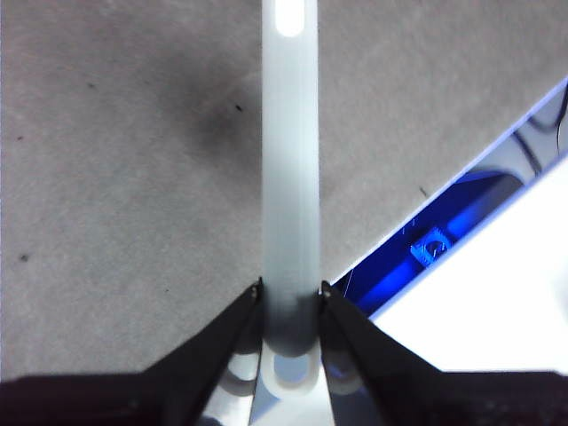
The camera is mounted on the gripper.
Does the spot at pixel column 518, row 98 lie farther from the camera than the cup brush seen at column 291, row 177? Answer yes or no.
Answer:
yes
